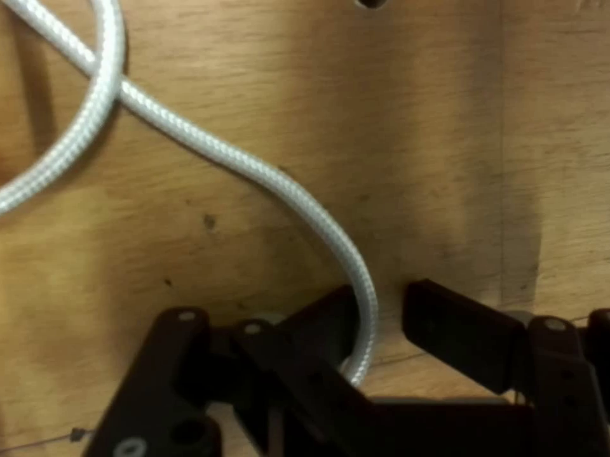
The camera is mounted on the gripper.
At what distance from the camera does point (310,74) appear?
About 136 mm.
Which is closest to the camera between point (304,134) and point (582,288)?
Point (304,134).
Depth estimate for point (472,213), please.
About 157 mm.
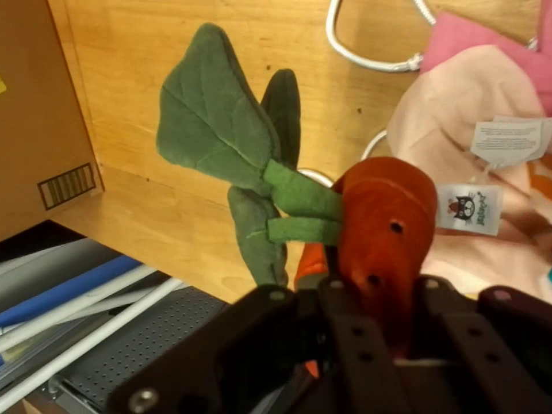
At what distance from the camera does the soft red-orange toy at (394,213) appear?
About 141 mm.
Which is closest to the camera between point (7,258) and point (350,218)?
Point (350,218).
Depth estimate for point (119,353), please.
About 1142 mm.
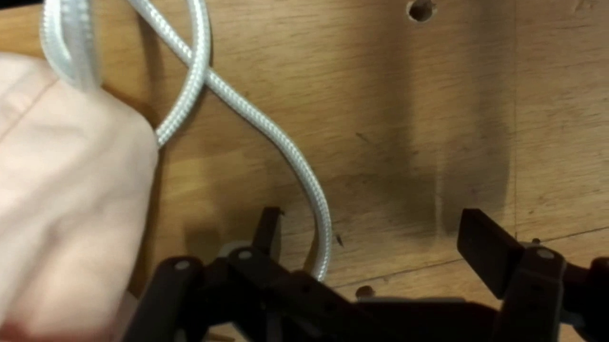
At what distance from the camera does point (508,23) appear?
About 149 mm.
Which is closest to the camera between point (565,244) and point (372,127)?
Point (372,127).
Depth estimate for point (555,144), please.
About 165 mm.
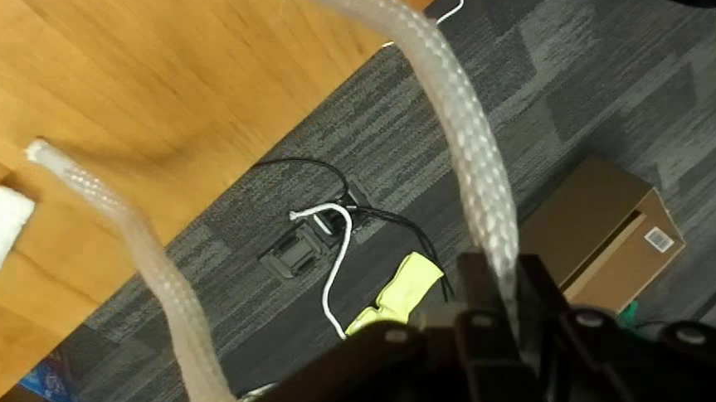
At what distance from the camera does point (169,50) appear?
About 363 mm.
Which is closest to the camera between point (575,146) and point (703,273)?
Point (575,146).
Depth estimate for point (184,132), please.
About 389 mm.
